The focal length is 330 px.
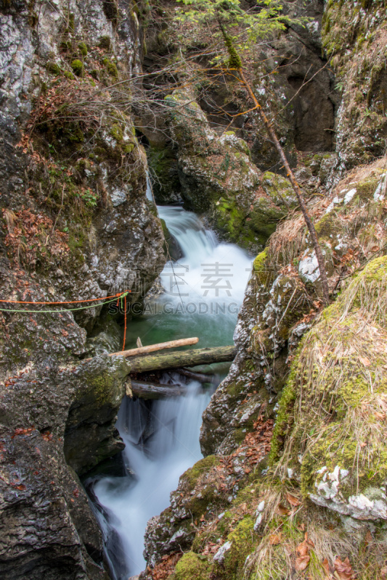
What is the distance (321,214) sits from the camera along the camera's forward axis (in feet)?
13.3

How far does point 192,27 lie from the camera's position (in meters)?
12.6

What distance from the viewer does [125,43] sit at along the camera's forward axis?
8344mm

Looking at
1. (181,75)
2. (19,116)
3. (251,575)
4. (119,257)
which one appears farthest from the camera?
(181,75)

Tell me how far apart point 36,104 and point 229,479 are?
5530 millimetres

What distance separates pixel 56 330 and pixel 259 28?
10503mm

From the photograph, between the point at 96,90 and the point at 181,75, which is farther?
the point at 181,75

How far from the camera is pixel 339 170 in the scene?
712 cm

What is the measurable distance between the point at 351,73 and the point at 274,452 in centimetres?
735

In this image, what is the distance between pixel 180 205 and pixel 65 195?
24.5 feet

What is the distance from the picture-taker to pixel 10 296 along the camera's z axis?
13.5ft

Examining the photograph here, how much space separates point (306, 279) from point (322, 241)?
46 cm

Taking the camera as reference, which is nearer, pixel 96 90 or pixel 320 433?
pixel 320 433

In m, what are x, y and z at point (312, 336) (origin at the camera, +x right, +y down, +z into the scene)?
(0.94, 0.36, 2.58)

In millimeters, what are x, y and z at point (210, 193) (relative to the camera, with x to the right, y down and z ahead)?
(592, -3293, 11148)

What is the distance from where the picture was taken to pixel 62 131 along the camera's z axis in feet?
17.4

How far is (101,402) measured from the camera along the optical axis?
4.81 metres

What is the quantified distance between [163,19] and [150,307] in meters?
10.8

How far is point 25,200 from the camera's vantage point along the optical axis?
465 centimetres

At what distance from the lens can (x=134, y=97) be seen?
215 inches

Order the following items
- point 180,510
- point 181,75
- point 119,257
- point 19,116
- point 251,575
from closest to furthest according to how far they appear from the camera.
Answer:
point 251,575, point 180,510, point 19,116, point 119,257, point 181,75

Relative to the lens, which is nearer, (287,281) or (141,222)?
(287,281)

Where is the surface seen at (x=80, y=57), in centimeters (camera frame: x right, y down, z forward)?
(-205, -423, 596)
